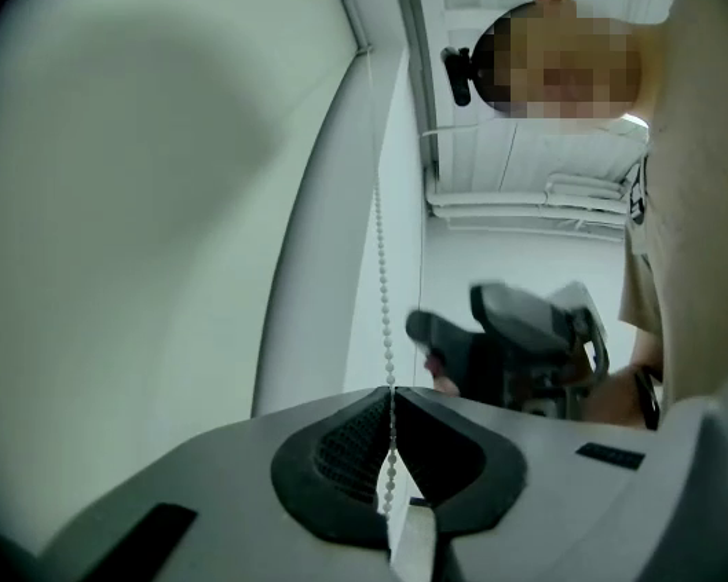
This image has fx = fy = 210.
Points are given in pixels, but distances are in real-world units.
**Question:** Straight-line distance, point column 527, row 245 to point column 343, row 370? Answer in a sentence.
**Answer:** It's about 2119 mm.

**Question:** Report the point-to-point distance between point column 324, row 268 and point column 410, row 357. Tell me briefly.
**Answer:** About 649 mm apart.

**Question:** Tell me which of point column 527, row 189 and point column 343, row 370 is more distant from the lens. Answer in a sentence.
**Answer:** That would be point column 527, row 189.

**Question:** What distance separates point column 410, row 357 from the camera? Answer in a sentence.
**Answer:** I'd estimate 811 mm.

